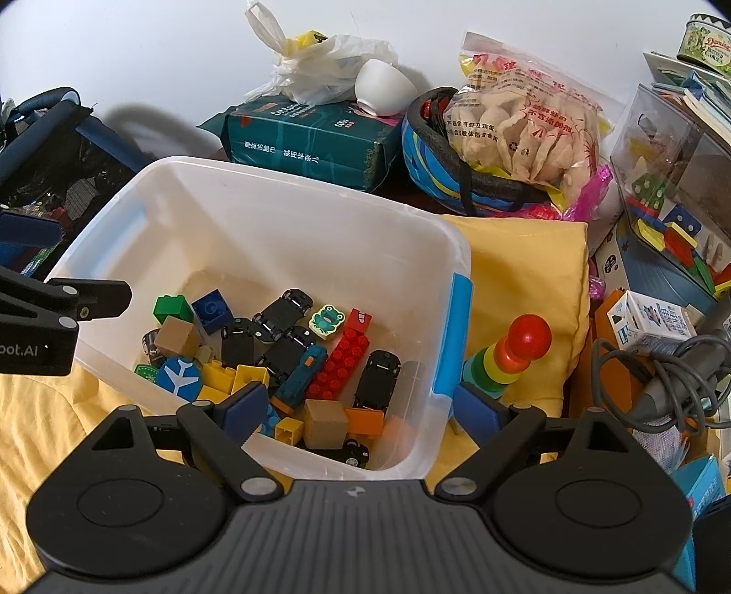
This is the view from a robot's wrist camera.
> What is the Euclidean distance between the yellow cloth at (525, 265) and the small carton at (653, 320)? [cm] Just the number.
14.1
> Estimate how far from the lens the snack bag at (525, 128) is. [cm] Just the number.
32.4
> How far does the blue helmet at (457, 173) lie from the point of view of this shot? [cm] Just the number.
38.2
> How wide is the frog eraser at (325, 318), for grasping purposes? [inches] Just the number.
1.0
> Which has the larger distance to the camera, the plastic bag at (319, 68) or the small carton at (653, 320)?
plastic bag
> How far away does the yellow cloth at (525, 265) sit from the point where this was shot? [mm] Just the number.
309
